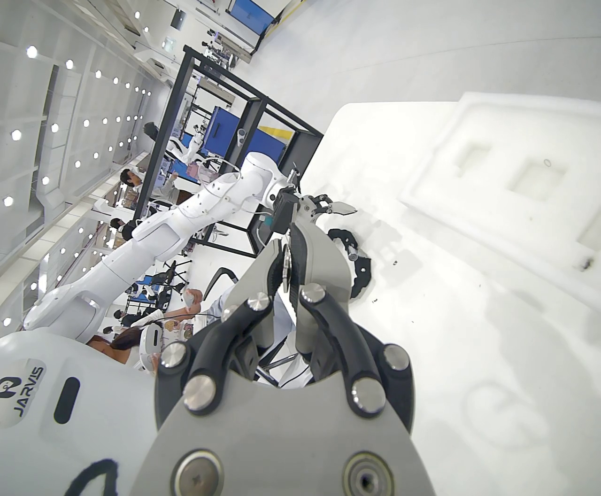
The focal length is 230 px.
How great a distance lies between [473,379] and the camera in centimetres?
27.4

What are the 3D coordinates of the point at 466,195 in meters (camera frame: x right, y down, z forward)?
(0.258, -0.063, 0.318)

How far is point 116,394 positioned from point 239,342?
1.491ft

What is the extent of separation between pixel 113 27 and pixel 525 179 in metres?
6.707

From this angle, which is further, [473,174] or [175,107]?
[175,107]

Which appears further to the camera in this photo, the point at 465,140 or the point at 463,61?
the point at 463,61

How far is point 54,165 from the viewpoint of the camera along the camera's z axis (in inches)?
160.65

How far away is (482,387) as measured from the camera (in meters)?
0.263

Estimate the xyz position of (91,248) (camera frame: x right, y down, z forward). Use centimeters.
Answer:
(-505.9, 26.5, 537.8)

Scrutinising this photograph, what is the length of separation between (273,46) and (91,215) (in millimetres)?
5561

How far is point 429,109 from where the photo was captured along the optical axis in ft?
1.442

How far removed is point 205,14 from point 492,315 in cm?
695.1

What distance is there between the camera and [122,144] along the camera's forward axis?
5647mm

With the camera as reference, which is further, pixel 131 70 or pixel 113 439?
pixel 131 70

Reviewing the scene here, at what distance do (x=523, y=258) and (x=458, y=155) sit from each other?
0.187 meters

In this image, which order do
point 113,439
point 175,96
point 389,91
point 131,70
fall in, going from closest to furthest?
point 113,439 < point 175,96 < point 389,91 < point 131,70

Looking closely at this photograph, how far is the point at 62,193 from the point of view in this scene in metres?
4.601

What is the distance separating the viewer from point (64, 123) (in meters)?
3.916

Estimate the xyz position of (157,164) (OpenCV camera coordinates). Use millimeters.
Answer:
(-638, -344, 1032)

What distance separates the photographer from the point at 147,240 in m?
0.524

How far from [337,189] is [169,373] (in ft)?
1.958

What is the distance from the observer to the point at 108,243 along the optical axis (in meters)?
5.551

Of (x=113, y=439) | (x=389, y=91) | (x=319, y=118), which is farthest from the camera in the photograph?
(x=319, y=118)
